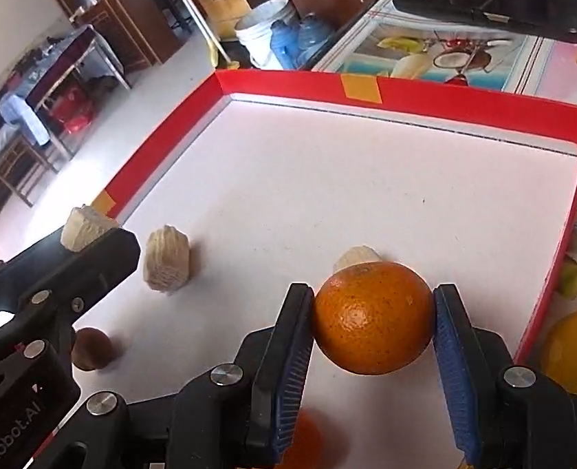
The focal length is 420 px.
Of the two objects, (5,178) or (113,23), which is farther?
(113,23)

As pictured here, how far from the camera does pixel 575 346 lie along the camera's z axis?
0.12 meters

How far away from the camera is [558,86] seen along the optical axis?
0.598 ft

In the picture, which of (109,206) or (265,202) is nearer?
(265,202)

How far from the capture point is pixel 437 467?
0.12m

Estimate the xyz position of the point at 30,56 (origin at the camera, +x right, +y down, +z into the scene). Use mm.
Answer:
(-2808, -1707, 3556)

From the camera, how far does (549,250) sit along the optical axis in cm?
13.6

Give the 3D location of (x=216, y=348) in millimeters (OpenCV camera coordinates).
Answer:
(-33, 51, 183)

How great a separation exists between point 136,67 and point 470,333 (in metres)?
4.13

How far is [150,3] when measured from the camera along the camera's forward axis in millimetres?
3139

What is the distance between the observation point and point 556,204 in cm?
14.5

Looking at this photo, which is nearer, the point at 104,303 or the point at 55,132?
the point at 104,303

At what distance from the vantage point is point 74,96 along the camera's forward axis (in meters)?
3.53

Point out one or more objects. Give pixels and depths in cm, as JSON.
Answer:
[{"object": "black phone", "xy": [503, 1], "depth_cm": 23.2}, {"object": "orange", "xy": [373, 328], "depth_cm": 10.4}, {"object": "small brown nut", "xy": [95, 348], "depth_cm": 20.1}]

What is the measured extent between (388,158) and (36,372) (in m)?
0.18

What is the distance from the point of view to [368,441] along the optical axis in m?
0.13

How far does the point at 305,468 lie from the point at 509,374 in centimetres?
8.1

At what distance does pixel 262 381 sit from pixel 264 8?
2029 millimetres
